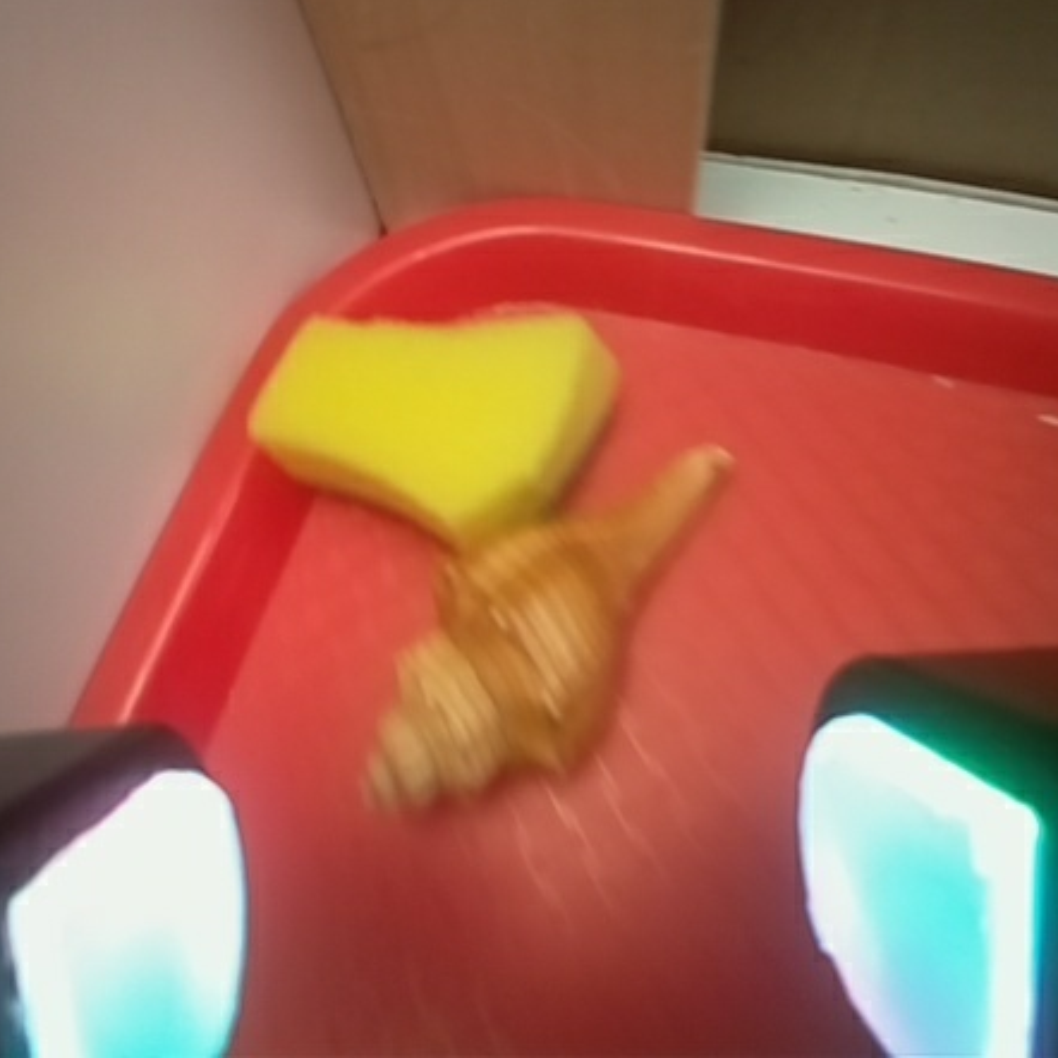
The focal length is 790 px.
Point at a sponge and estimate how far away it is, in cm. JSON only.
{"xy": [455, 424], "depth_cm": 13.4}
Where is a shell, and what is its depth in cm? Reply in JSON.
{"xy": [508, 685], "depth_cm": 11.7}
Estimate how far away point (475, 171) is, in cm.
17.2
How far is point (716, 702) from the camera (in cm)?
13.7
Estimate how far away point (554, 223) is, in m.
0.169
